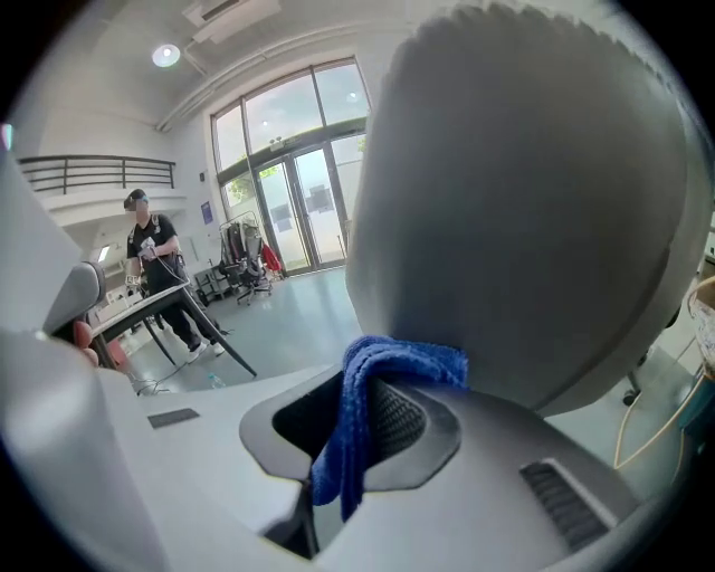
**the camera and the spot at pixel x=277, y=292 less than 1 m apart?**
No

**Along the viewing direction, how far away is the spot at pixel x=313, y=261?**
Roughly 3.43 m

**How far does the spot at pixel x=305, y=198 lie from the point of view of this shot?**
Roughly 2.99 m

**How far from the camera would you say the spot at pixel x=339, y=259 is?**
Roughly 3.40 m

**Which is nearer to us in this shot, the spot at pixel x=293, y=205 or the spot at pixel x=239, y=377?**
The spot at pixel x=239, y=377

**Estimate depth: the spot at pixel x=337, y=232.**
Roughly 3.21 m

**how far is the spot at pixel x=305, y=198 from the spot at pixel x=239, y=377 in real life**
Roughly 3.07 m

